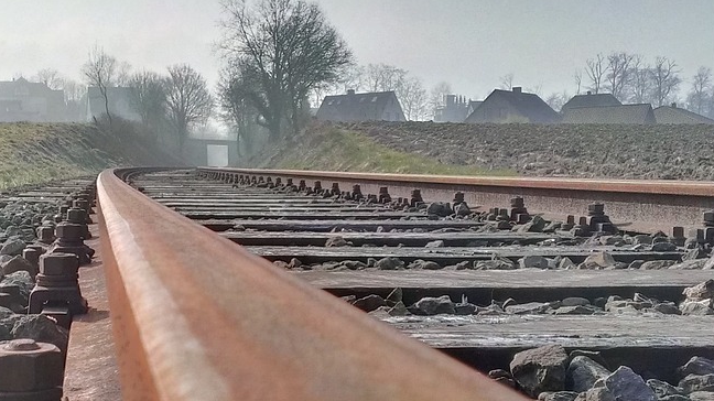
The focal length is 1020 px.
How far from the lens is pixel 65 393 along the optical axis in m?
1.81

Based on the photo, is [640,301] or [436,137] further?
[436,137]

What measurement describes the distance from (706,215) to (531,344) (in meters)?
2.91

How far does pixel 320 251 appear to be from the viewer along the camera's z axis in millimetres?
4260

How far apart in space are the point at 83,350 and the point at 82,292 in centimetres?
77

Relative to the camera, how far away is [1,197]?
37.5 feet

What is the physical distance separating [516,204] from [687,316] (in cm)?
369

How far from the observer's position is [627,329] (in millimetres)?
2571

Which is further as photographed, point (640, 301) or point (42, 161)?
point (42, 161)

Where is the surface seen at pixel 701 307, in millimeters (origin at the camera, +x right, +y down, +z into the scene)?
(993, 318, 3126)

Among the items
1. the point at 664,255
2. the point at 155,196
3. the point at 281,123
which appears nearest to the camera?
the point at 664,255

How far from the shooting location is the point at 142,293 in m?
0.96

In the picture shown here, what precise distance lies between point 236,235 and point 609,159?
20702 mm

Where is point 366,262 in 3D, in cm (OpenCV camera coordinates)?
(4, 26, 429)

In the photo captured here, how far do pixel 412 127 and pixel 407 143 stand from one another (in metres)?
7.48

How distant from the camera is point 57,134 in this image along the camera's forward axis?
51.9 metres

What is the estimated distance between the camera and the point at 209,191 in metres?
11.0

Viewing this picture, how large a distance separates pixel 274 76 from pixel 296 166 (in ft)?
61.9

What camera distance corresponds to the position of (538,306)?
3114 millimetres

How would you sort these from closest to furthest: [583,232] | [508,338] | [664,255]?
[508,338]
[664,255]
[583,232]

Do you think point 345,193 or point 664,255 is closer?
point 664,255

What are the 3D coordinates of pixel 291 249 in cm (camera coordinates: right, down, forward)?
(-28, 21, 435)

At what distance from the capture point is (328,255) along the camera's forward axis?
164 inches
